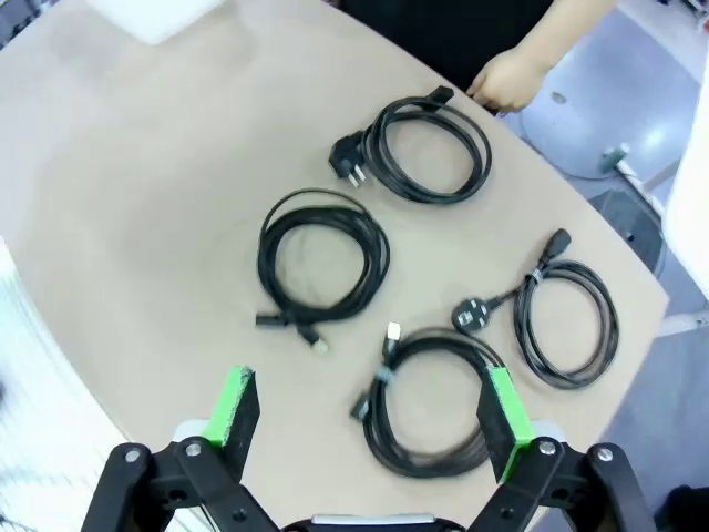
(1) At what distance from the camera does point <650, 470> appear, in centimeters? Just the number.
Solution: 121.6
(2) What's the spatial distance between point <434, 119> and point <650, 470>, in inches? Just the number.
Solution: 67.4
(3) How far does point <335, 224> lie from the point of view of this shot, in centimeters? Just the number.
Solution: 43.0
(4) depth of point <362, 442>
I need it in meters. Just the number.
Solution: 0.379
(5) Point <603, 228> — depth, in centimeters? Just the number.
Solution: 46.5
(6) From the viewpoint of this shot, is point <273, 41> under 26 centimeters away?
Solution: nope
